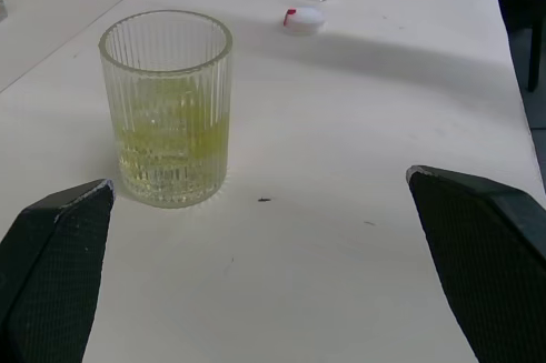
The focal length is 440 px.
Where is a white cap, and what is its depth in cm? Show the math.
Position in the image: (304, 20)
Edge pixels: (284, 20), (324, 20)
Size in pixels = 324 - 284 = 40 px
True size ~ 3.9 cm
Distance from the camera = focal length * true size / size in pixels = 440 * 3.9 / 40 = 42.9 cm
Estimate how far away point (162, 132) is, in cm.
22.7
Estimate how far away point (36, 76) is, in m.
0.36
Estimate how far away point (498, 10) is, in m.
0.49
